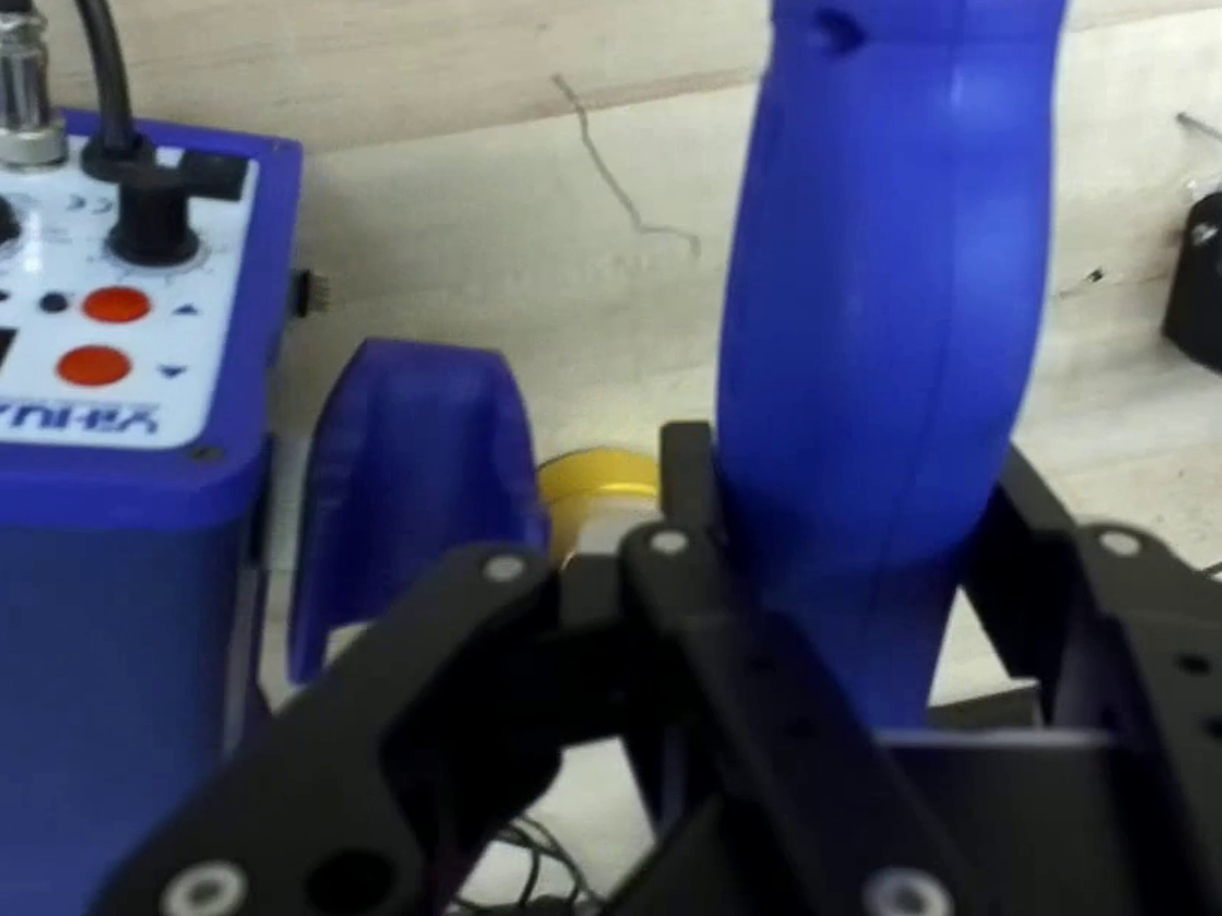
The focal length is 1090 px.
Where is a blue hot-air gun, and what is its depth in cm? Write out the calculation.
Location: (891, 220)
Edges: (733, 253), (1042, 299)
Size in pixels = sqrt((1042 - 733)**2 + (299 - 253)**2) = 312 px
Real size ~ 3.6 cm
Distance = focal length * real size / size in pixels = 1090 * 3.6 / 312 = 12.6 cm
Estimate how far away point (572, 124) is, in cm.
30.1
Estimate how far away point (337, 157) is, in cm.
29.4
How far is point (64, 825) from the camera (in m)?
0.222
